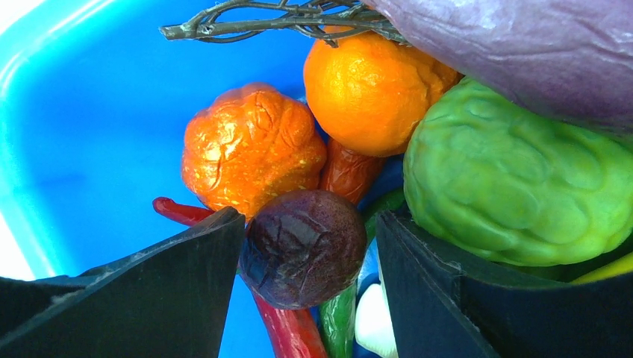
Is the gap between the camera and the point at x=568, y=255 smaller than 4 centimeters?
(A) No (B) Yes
A
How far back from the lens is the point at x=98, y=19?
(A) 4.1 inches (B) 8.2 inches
A
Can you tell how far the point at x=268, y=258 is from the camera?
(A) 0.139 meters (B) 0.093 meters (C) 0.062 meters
A
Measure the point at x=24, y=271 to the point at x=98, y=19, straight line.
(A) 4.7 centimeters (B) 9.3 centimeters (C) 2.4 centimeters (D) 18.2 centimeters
B
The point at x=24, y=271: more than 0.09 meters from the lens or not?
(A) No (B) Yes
B
